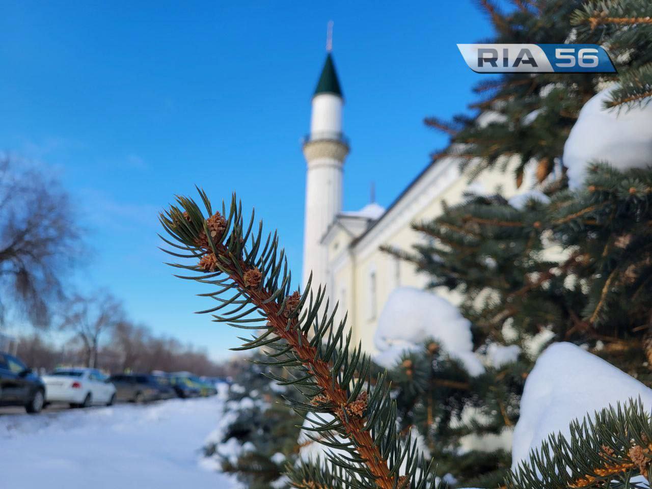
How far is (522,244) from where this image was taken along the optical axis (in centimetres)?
213

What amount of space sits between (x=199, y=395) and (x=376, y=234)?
86.5 feet

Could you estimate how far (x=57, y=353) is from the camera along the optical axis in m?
58.9

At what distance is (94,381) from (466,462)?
830 inches

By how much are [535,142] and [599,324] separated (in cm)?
100

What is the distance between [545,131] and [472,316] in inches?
38.5

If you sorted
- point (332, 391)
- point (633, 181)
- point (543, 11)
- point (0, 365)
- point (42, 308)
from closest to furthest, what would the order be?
point (332, 391)
point (633, 181)
point (543, 11)
point (0, 365)
point (42, 308)

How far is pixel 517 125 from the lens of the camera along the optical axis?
238 cm

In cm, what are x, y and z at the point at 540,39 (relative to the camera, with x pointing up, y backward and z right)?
(98, -223, 103)

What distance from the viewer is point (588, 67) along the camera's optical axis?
1.85m

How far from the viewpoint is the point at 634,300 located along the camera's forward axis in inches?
64.6

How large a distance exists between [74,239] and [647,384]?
20.9 meters

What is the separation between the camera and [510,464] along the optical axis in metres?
1.45

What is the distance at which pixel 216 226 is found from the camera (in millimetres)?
566

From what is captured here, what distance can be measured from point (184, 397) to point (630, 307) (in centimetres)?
3766

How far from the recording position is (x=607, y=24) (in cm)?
125

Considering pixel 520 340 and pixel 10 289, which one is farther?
pixel 10 289

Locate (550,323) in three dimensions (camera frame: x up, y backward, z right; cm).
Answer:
(-36, -211, 102)

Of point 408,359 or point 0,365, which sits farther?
point 0,365

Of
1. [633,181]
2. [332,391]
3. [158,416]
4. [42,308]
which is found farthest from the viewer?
[42,308]

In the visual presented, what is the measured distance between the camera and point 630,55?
1753 mm

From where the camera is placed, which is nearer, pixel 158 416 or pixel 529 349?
pixel 529 349

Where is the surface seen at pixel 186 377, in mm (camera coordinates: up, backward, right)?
(-11075, -38688, -11584)
